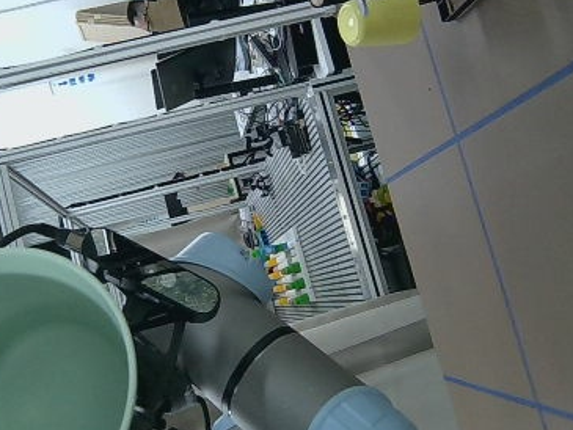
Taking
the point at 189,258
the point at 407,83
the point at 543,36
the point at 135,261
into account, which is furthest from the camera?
the point at 407,83

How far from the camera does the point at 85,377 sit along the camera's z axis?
0.925ft

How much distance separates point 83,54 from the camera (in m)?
1.453

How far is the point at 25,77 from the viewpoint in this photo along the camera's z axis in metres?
1.437

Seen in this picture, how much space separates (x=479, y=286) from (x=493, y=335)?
0.078 meters

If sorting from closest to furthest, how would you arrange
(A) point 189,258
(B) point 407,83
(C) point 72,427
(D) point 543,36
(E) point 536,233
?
(C) point 72,427 → (A) point 189,258 → (D) point 543,36 → (E) point 536,233 → (B) point 407,83

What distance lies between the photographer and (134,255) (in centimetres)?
43.1

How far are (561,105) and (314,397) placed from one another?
19.99 inches

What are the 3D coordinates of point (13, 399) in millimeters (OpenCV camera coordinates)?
(-107, 72, 276)

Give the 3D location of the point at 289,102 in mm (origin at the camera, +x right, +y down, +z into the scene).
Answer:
(9, -366, 2361)

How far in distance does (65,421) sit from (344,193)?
1854 millimetres

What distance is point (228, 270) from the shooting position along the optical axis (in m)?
0.538

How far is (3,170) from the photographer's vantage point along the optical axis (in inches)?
85.14

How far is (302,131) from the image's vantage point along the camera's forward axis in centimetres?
228.6

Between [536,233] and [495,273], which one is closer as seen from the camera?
[536,233]

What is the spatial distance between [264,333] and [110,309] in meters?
0.263

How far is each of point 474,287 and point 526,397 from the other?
18.2 cm

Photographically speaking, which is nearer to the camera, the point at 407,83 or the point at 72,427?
the point at 72,427

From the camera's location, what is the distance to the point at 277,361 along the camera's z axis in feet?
1.550

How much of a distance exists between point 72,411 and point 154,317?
0.498 ft

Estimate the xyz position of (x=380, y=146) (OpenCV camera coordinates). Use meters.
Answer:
(0.188, -0.138, 1.476)

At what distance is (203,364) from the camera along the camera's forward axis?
0.488m

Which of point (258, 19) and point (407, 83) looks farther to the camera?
point (258, 19)
